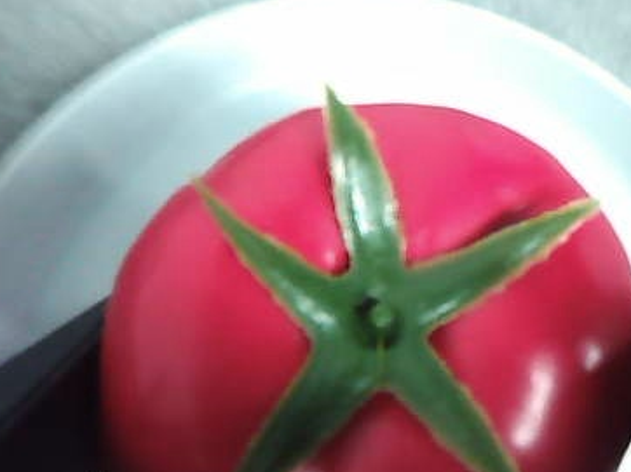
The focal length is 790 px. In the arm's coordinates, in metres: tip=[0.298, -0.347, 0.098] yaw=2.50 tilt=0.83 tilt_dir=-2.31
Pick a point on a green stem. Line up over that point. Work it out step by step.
Green stem: pixel (379, 316)
Where the gripper would land: (382, 312)
Gap right in the image ≈ -0.003 m
Gap up in the image ≈ -0.006 m
Image right, in the arm's axes = (cos(yaw), sin(yaw)) = (cos(2.50), sin(2.50)) = (-0.801, 0.598)
Image up, in the arm's axes = (-sin(yaw), cos(yaw)) = (-0.598, -0.801)
Move = gap right × image right + gap up × image up = -0.003 × (-0.801, 0.598) + (-0.006) × (-0.598, -0.801) = (0.006, 0.003) m
Goal = tip + move = (0.298, -0.347) + (0.006, 0.003) = (0.304, -0.344) m
Distance to move = √(0.006² + 0.003²) = 0.007 m
Lined up before the move (within 0.02 m)? 0.007 < 0.02, so yes
